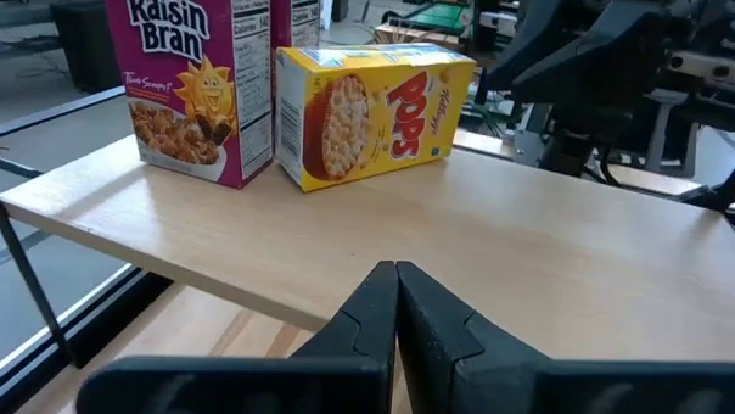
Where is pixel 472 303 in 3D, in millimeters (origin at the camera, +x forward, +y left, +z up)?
(185, -49, -45)

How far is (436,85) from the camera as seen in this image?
25.6 centimetres

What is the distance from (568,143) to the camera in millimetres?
508

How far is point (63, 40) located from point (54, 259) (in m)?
1.940

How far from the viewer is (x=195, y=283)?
184 mm

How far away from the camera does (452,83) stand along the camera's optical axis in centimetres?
26.3

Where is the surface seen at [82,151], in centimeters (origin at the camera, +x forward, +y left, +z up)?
(204.8, 150.7, 29.2)

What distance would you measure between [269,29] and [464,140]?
0.499 m

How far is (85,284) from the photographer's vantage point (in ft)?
4.421

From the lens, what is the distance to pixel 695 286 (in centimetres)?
20.8

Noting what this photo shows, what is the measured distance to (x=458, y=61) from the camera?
255mm

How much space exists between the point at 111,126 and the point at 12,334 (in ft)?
5.006

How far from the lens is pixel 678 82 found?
22.4 centimetres

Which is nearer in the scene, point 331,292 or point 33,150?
point 331,292

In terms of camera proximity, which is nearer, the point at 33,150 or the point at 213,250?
the point at 213,250

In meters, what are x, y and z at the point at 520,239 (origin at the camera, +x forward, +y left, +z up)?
(0.231, -0.089, -0.019)

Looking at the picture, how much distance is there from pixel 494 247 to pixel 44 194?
9.88 inches

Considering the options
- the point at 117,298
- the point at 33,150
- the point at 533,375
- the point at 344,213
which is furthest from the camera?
the point at 33,150

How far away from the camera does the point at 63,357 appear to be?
0.279 meters

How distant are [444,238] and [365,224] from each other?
4.6cm

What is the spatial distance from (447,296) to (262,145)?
19.3cm

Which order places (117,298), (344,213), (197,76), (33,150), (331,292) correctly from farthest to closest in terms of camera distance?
(33,150) > (117,298) > (344,213) > (197,76) > (331,292)
